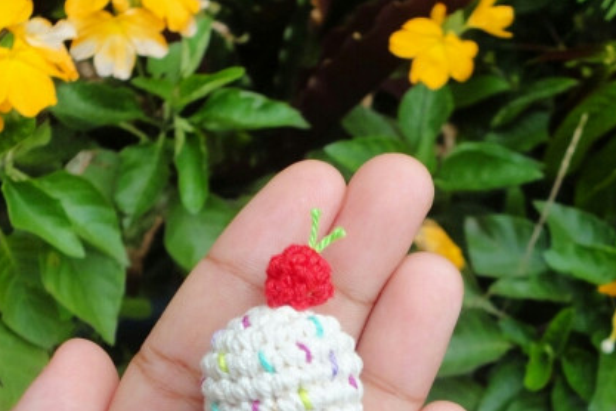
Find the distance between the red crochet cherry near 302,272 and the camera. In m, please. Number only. 0.252
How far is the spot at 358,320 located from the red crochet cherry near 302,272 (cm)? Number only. 2.9
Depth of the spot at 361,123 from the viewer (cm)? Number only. 34.2
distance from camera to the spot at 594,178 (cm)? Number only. 34.8
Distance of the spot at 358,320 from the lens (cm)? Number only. 27.8
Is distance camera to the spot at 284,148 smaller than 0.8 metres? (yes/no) yes
